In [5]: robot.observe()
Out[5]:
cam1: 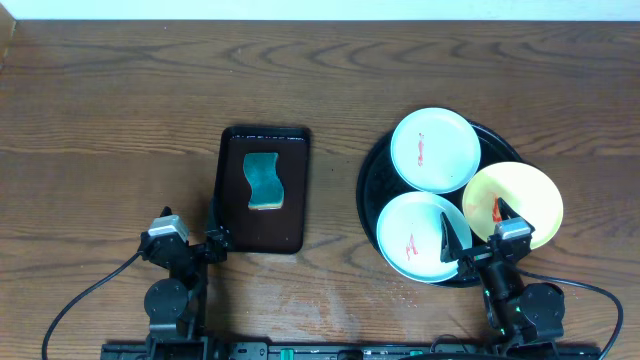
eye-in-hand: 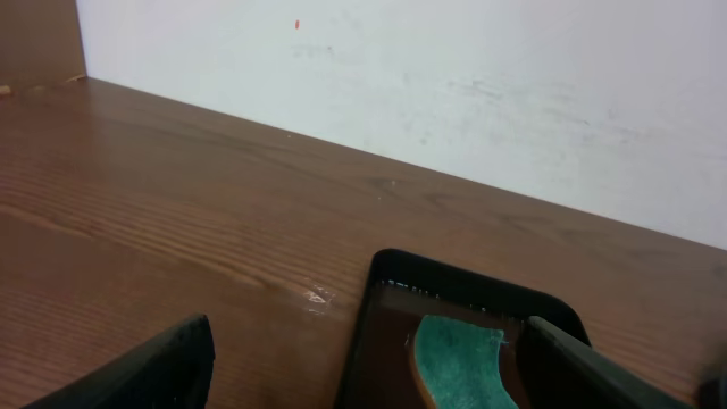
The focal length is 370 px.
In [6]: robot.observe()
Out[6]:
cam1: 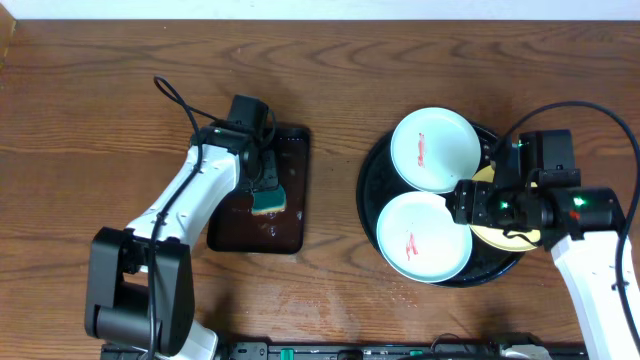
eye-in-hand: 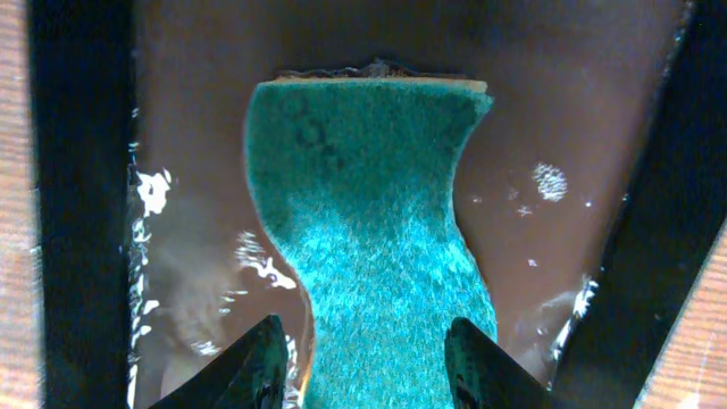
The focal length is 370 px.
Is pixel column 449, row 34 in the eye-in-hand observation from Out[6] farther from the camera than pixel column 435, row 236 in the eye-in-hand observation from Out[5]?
nope

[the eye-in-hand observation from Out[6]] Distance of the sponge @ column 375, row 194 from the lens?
about 0.13 m

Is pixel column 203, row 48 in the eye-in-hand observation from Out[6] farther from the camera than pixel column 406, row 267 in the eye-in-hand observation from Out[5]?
nope

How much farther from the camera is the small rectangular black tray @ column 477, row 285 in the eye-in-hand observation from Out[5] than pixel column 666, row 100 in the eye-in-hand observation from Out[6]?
0.21 m

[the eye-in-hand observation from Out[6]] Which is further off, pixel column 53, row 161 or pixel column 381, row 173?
pixel column 381, row 173

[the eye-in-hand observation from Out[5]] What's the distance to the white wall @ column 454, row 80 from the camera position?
about 0.55 m

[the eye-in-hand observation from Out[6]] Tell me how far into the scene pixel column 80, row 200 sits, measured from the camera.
about 0.11 m

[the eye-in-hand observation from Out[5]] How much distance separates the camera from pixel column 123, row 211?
about 0.36 m

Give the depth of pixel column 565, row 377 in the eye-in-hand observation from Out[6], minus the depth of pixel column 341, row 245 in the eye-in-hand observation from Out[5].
-0.24 m

